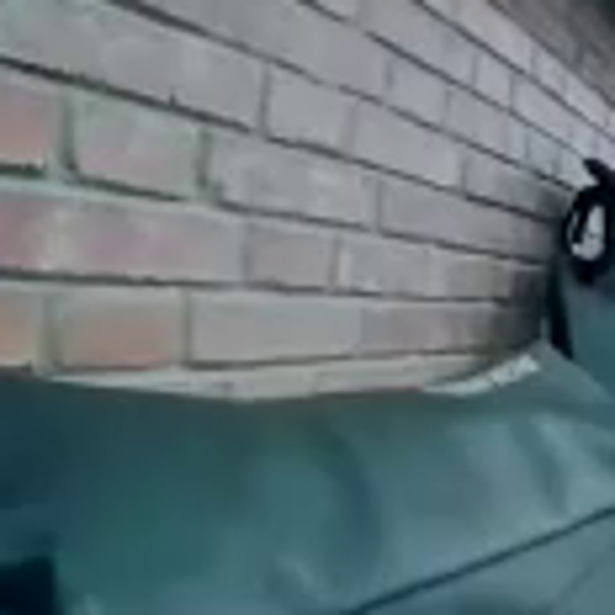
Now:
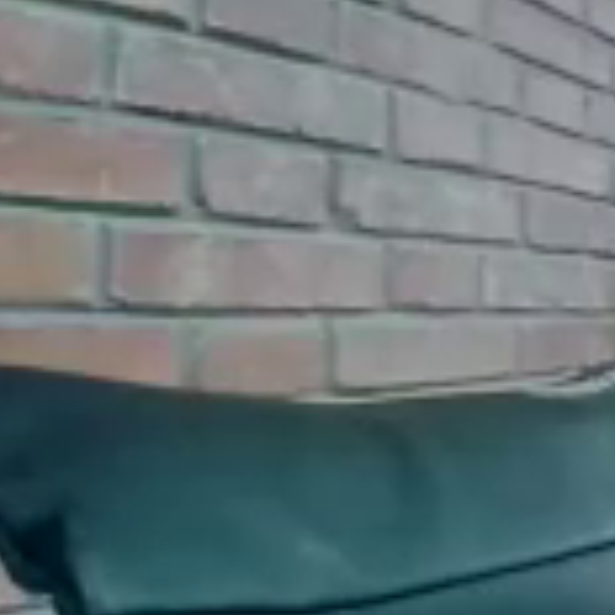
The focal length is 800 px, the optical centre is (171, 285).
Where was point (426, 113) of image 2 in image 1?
[298, 94]
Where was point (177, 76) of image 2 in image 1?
[58, 33]
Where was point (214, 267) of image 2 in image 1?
[79, 234]
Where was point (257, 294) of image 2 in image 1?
[119, 263]
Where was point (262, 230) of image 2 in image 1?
[130, 199]
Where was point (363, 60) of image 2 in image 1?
[241, 35]
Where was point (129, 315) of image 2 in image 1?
out of view
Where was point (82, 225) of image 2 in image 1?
out of view
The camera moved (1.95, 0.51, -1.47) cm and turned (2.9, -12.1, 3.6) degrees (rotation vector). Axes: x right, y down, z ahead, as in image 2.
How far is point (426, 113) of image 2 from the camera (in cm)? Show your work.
Match in image 1: (298, 94)
Lens distortion: too large to triangulate
Depth ≈ 62.1 cm
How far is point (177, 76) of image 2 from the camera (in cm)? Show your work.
Match in image 1: (58, 33)
Lens distortion: too large to triangulate
Depth ≈ 49.1 cm
